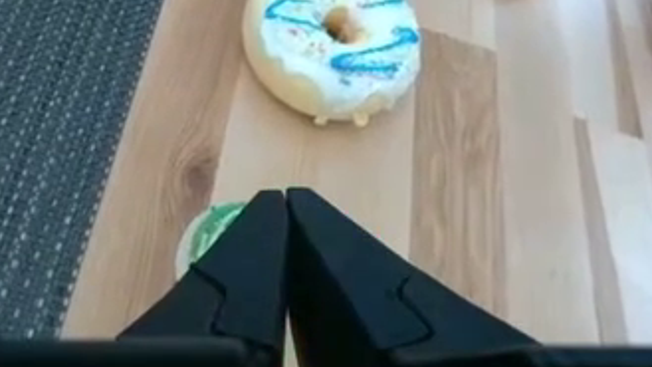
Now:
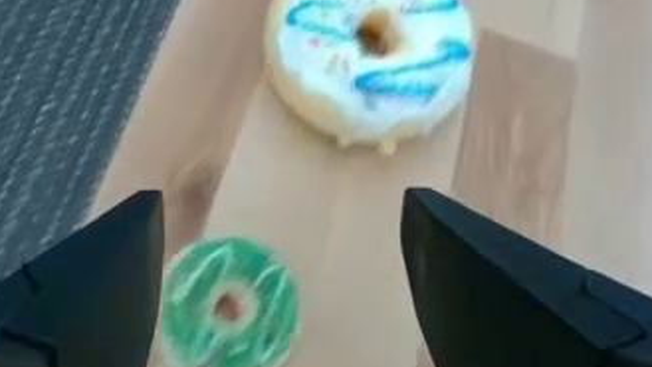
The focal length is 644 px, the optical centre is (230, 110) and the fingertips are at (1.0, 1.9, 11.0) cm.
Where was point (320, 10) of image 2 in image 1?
[293, 6]
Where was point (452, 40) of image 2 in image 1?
[404, 27]
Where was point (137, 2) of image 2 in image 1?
[124, 10]
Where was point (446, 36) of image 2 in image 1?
[398, 25]
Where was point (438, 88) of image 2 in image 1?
[398, 65]
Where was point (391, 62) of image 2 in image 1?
[356, 47]
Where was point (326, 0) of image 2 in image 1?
out of view
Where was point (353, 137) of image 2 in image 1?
[330, 114]
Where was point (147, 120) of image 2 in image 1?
[146, 110]
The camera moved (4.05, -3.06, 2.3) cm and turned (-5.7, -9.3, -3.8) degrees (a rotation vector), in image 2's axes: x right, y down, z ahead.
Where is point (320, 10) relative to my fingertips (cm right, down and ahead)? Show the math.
Same point in image 1: (293, 6)
Lens distortion: small
Corrected for the turn = (293, 6) rotated by (5.7, 9.3, 3.8) degrees = (413, -57)
Shift in x = 413 - 320 = 93 px
Pixels from centre = 413 - 230 = 183 px
Depth = (focal length × move right - pixels from centre × move ahead) / shift = (644 × 4.05 - 183 × 2.3) / 93 = (2608.2 - 420.9) / 93 = 2187.3 / 93 = 23.5 cm
Right of the camera = (x - centre x) × depth / focal length = (320 - 230) × 23.5 / 644 = 3.3 cm
Down from the camera = (y - centre y) × depth / focal length = (10 - 110) × 23.5 / 644 = -3.6 cm
From the fingertips = (right, down, depth) - fingertips = (3.3, -3.6, 23.5) - (1.0, 1.9, 11.0) = (2.3, -5.5, 12.5) cm
Is that point where the fingertips would close? no
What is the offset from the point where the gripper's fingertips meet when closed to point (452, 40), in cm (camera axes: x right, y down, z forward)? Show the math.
Same point in image 1: (404, 27)
Lens distortion: small
Corrected for the turn = (404, 27) rotated by (5.7, 9.3, 3.8) degrees = (535, -30)
Shift in x = 535 - 452 = 83 px
Pixels from centre = 535 - 230 = 305 px
Depth = (focal length × move right - pixels from centre × move ahead) / shift = (644 × 4.05 - 305 × 2.3) / 83 = (2608.2 - 701.5) / 83 = 1906.7 / 83 = 23.0 cm
Right of the camera = (x - centre x) × depth / focal length = (452 - 230) × 23.0 / 644 = 7.9 cm
Down from the camera = (y - centre y) × depth / focal length = (40 - 110) × 23.0 / 644 = -2.5 cm
From the fingertips = (right, down, depth) - fingertips = (7.9, -2.5, 23.0) - (1.0, 1.9, 11.0) = (6.9, -4.4, 12.0) cm
Is that point where the fingertips would close? no
